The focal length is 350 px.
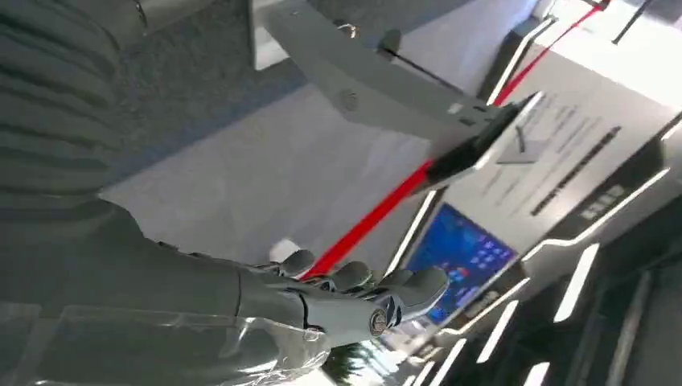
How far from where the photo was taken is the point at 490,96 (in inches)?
216.65

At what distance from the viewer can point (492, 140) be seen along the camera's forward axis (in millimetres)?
972

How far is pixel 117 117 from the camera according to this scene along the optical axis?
1.197 meters
